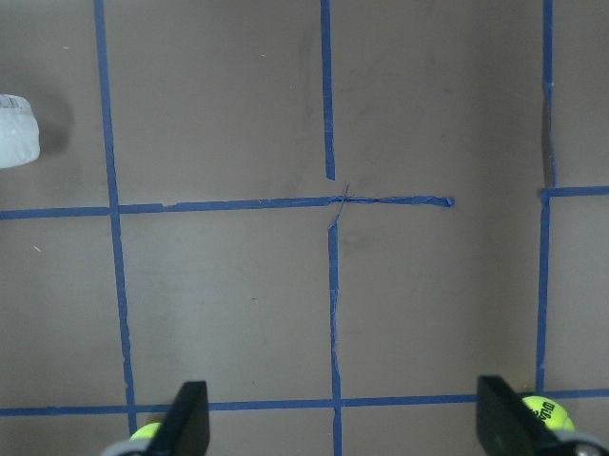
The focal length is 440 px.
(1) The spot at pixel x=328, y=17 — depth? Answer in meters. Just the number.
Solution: 0.469
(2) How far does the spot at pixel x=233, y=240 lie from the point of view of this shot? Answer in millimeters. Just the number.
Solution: 499
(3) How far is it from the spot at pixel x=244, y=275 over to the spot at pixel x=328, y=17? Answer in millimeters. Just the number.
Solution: 297
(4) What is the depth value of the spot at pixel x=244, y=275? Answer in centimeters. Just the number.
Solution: 50.4
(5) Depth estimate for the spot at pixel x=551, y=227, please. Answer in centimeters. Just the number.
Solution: 49.4
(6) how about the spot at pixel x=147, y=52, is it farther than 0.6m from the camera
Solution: no
